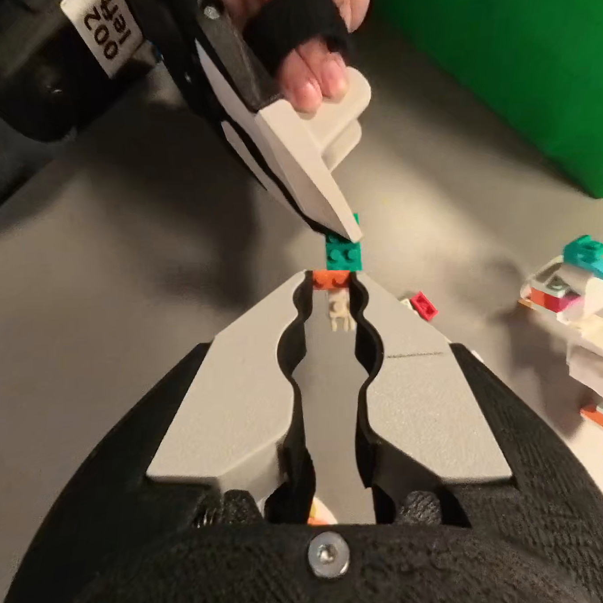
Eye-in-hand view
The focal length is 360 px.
210 mm — is the point at (273, 361) closer than that to the camera? Answer yes or no. -> Yes
Kindly provide the distance between the point at (112, 311) and the point at (199, 68). Answer in mm. -> 129
What's the distance to the point at (199, 68) from the camera position, in mm? -> 170
Compare the depth of the point at (601, 125) and the point at (297, 292); which is closer to the camera? -> point at (297, 292)
Tell me how far into the scene the point at (112, 311) sits, measured from the camera. Answer in mm. -> 203
If I'm looking through this camera, how far away is the point at (318, 261), in mm? -> 212
